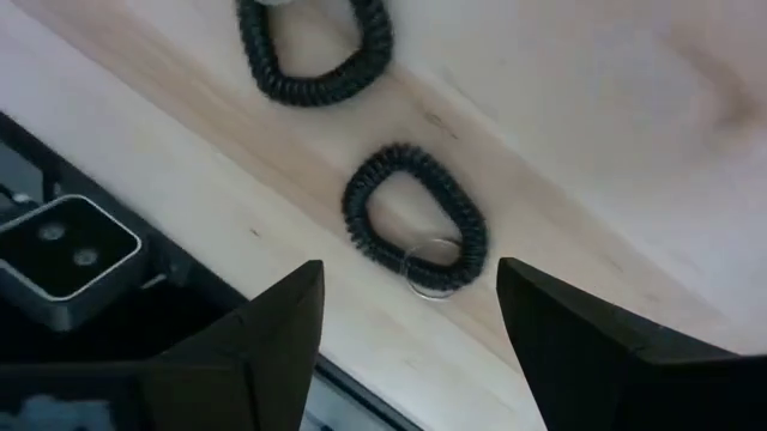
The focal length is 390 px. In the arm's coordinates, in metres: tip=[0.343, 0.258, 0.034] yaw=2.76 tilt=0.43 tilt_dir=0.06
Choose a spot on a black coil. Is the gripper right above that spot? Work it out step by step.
Black coil: pixel (400, 157)
Spot straight below the gripper: (448, 223)
Gap right in the picture ≈ -0.017 m
Gap up in the picture ≈ 0.022 m
Picture right, in the arm's axes = (cos(yaw), sin(yaw)) = (cos(2.76), sin(2.76)) = (-0.928, 0.372)
Picture up, in the arm's axes = (-sin(yaw), cos(yaw)) = (-0.372, -0.928)
Move = gap right × picture right + gap up × picture up = -0.017 × (-0.928, 0.372) + 0.022 × (-0.372, -0.928) = (0.008, -0.027) m
New position = tip + move = (0.343, 0.258) + (0.008, -0.027) = (0.351, 0.231) m
Distance to move = √(0.008² + (-0.027)²) = 0.028 m
Lined up (within 0.02 m)? 0.028 ≥ 0.02, so no
